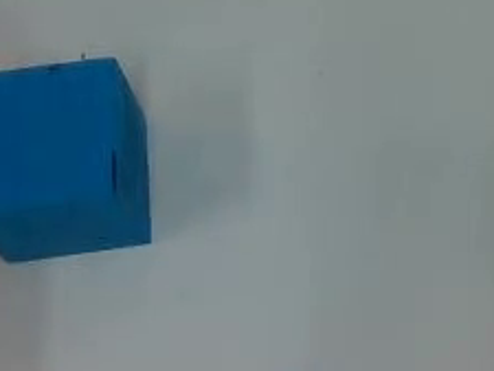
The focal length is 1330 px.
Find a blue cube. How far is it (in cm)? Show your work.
Location: (55, 185)
Edges: (41, 65), (63, 255)
Apparent size = sqrt((63 - 41)^2 + (255 - 65)^2) = 191 px
Actual size: about 6.7 cm
Depth = focal length * actual size / apparent size = 1330 * 6.7 / 191 = 46.7 cm
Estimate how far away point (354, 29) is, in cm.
50.6
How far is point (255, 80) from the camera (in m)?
0.50
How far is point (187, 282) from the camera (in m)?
0.46
